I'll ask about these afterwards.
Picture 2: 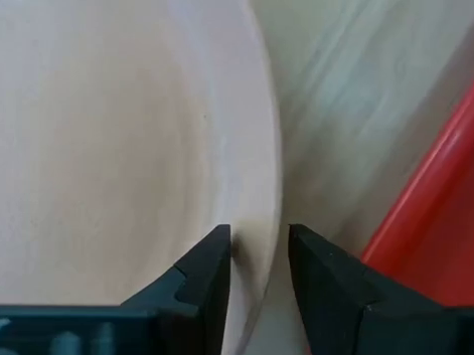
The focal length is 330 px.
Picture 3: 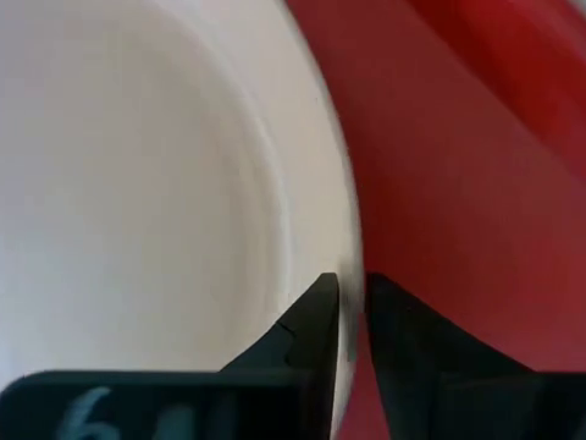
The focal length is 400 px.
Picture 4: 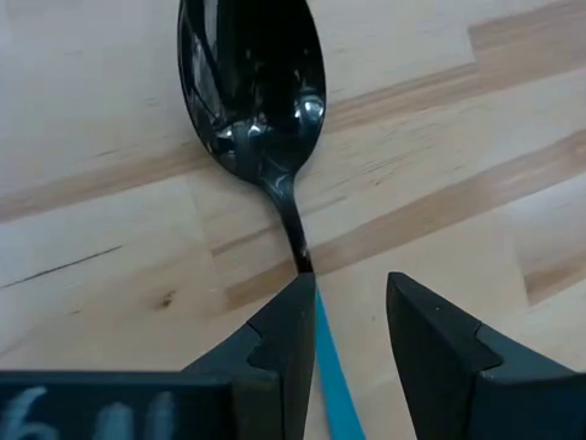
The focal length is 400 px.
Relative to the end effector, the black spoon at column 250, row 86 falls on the left.
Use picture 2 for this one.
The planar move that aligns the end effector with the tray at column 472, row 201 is 8cm to the right and 1cm up.
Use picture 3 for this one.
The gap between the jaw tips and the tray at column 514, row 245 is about 6cm.
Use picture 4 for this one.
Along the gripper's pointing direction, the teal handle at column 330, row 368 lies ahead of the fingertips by 1cm.
